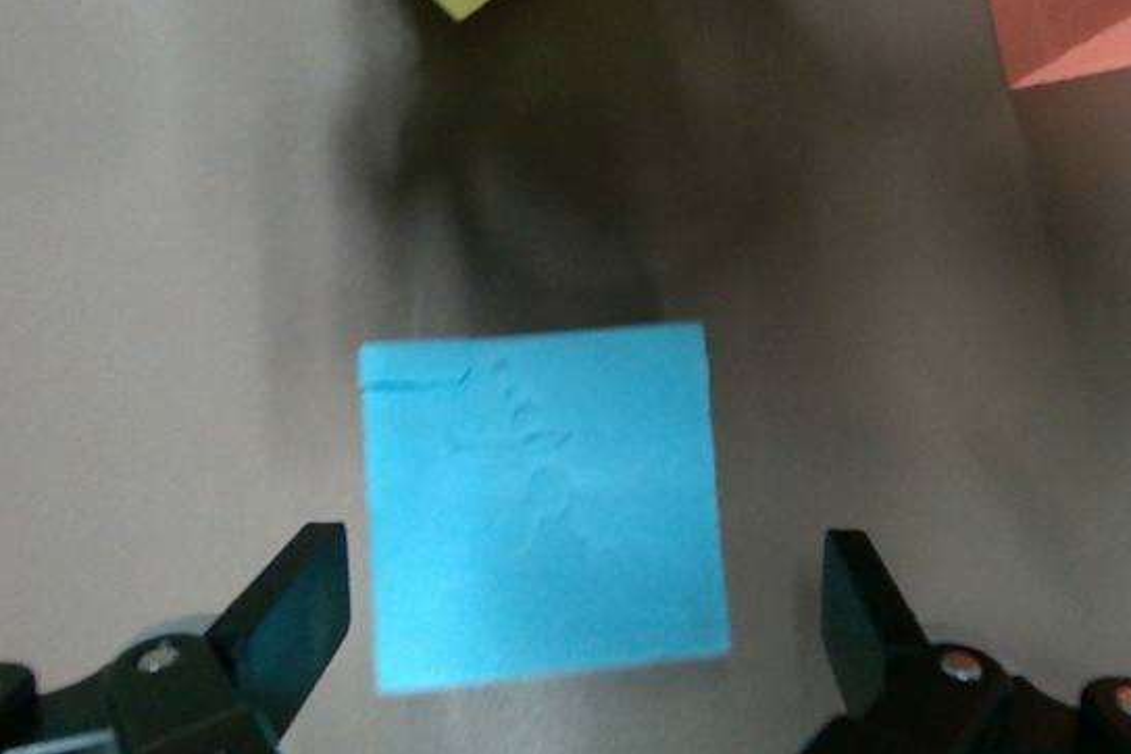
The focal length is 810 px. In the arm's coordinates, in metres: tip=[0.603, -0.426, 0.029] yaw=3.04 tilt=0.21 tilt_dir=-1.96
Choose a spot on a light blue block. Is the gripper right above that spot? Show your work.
Light blue block: at (538, 511)
Going straight down, the gripper lands at: (586, 572)
Error right in the picture ≈ -0.008 m
Error up in the picture ≈ 0.017 m
Picture right, in the arm's axes = (cos(yaw), sin(yaw)) = (cos(3.04), sin(3.04)) = (-0.995, 0.101)
Picture up, in the arm's axes = (-sin(yaw), cos(yaw)) = (-0.101, -0.995)
Move = error right × picture right + error up × picture up = -0.008 × (-0.995, 0.101) + 0.017 × (-0.101, -0.995) = (0.006, -0.018) m
New position = tip + move = (0.603, -0.426) + (0.006, -0.018) = (0.609, -0.444) m
Distance to move = √(0.006² + (-0.018)²) = 0.019 m
Lined up (within 0.02 m)? 0.019 < 0.02, so yes
